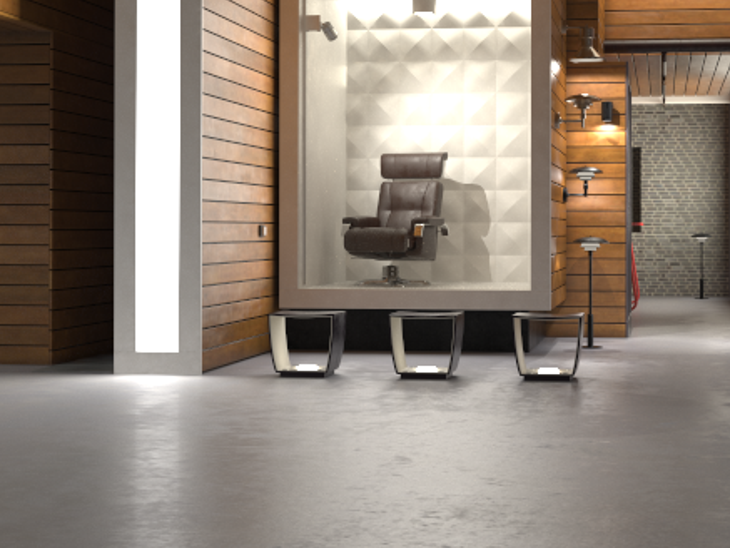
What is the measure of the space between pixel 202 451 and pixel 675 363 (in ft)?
15.4

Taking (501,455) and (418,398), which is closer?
(501,455)

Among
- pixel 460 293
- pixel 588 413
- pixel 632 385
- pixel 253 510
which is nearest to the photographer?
pixel 253 510

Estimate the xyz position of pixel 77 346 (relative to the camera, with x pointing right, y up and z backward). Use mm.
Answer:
(-1985, -500, -10482)

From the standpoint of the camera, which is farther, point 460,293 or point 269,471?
point 460,293

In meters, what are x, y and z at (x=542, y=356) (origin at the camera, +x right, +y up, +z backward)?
(1.27, -0.59, -10.52)

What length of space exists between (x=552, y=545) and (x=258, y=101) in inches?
264

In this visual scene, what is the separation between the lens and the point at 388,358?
1045 centimetres

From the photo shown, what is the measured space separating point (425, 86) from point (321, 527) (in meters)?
8.24

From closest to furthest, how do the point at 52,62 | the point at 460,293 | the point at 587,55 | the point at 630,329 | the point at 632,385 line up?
the point at 632,385 → the point at 52,62 → the point at 460,293 → the point at 587,55 → the point at 630,329

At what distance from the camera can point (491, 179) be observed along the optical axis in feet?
40.6

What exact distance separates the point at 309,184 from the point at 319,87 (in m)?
0.83

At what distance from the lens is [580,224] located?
12283mm

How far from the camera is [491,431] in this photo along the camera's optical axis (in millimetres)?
6668

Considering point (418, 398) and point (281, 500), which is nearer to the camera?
point (281, 500)

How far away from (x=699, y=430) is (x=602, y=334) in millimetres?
5639

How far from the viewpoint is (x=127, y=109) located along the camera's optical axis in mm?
9383

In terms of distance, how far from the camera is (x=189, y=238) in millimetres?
9325

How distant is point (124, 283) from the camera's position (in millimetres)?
9420

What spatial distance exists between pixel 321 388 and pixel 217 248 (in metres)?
1.56

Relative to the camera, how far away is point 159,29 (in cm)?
933

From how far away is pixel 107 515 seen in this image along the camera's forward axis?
4.82m

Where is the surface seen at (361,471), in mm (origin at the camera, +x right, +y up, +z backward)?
(-9, -742, -5607)
